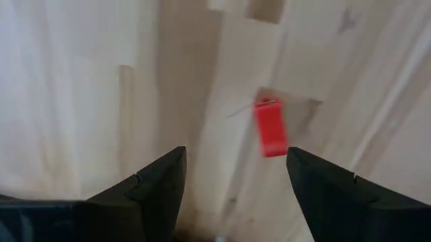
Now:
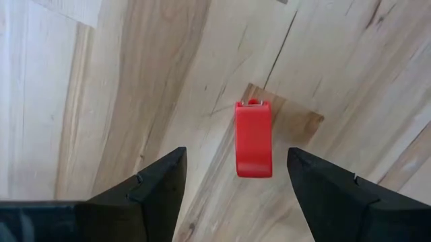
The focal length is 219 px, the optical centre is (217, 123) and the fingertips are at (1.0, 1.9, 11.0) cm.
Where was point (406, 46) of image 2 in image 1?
[376, 38]
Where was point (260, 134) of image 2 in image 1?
[276, 125]
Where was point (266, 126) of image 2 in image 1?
[279, 118]
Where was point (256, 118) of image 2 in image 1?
[270, 113]
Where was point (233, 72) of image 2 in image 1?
[246, 80]
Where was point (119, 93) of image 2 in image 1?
[161, 110]
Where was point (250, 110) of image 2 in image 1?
[264, 108]
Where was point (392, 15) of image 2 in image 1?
[361, 17]
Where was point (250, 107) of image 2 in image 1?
[263, 106]
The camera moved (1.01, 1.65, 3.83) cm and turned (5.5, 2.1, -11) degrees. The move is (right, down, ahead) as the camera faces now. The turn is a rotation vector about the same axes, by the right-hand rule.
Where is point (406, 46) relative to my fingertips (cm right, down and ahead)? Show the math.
In image 1: (376, 38)
Lens distortion: small
Without the rotation = (376, 38) rotated by (-5.5, -2.1, 11) degrees = (371, 92)
Shift in y = 92 − 46 = 46 px
Pixels from centre = 92 − 123 = -31 px
Depth = (focal length × move down − pixels from centre × move ahead) ÷ shift = (219 × 1.65 − (-31) × 3.83) ÷ 46 = (361.35 − (-118.73)) ÷ 46 = 480.08 ÷ 46 = 10.4 cm
Right of the camera = (x − centre x) × depth ÷ focal length = (406 − 217) × 10.4 ÷ 219 = 9.0 cm
Down from the camera = (y − centre y) × depth ÷ focal length = (46 − 123) × 10.4 ÷ 219 = -3.7 cm
From the fingertips = (right, down, depth) − fingertips = (9.0, -3.7, 10.4) − (1.0, 1.9, 11.0) = (8.0, -5.6, -0.6) cm
Would closing now pinch that exact spot? no
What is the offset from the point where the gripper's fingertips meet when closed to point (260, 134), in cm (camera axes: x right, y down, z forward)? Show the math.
In image 1: (276, 125)
Lens distortion: small
Without the rotation = (276, 125) rotated by (-5.5, -2.1, 11) degrees = (264, 156)
Shift in y = 156 − 134 = 22 px
Pixels from centre = 156 − 123 = 33 px
Depth = (focal length × move down − pixels from centre × move ahead) ÷ shift = (219 × 1.65 − 33 × 3.83) ÷ 22 = (361.35 − 126.39) ÷ 22 = 234.96 ÷ 22 = 10.7 cm
Right of the camera = (x − centre x) × depth ÷ focal length = (260 − 217) × 10.7 ÷ 219 = 2.1 cm
Down from the camera = (y − centre y) × depth ÷ focal length = (134 − 123) × 10.7 ÷ 219 = 0.5 cm
From the fingertips = (right, down, depth) − fingertips = (2.1, 0.5, 10.7) − (1.0, 1.9, 11.0) = (1.1, -1.4, -0.3) cm
Would closing now pinch that exact spot? maybe
